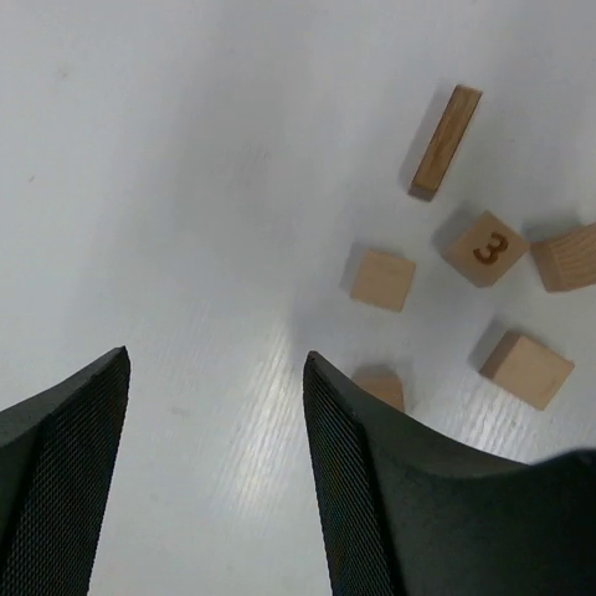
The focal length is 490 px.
Input: How far forward of the tool tip is the long cuboid @ (446, 140), along the tool axis, in centimeters? Leave out the unit.
Output: 15.9
Input: Side of the long cuboid @ (446, 140) with respect to the end effector: left or right?
Output: right
